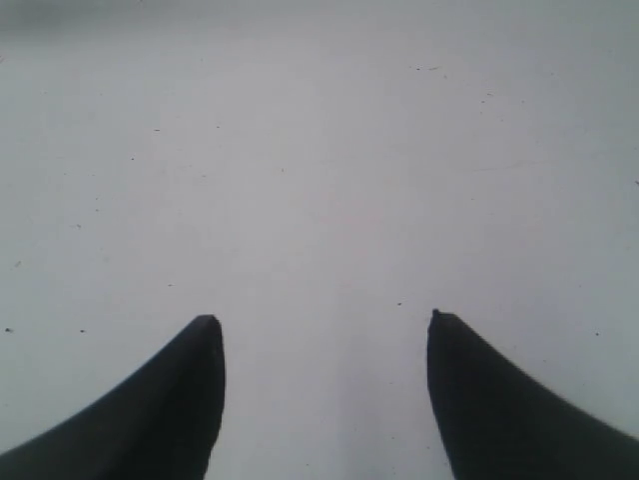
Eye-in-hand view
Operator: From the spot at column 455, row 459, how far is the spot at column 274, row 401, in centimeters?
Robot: Close to 14.3 centimeters.
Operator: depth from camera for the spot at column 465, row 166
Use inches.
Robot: It's 12.5 inches away.
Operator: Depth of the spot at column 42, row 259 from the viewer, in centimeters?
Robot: That's 28.7 centimeters.
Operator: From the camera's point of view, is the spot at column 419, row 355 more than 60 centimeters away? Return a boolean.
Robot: false
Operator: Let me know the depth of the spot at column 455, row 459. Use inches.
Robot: 4.1 inches or so.
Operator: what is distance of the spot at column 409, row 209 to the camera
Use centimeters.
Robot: Roughly 29.8 centimeters from the viewpoint.
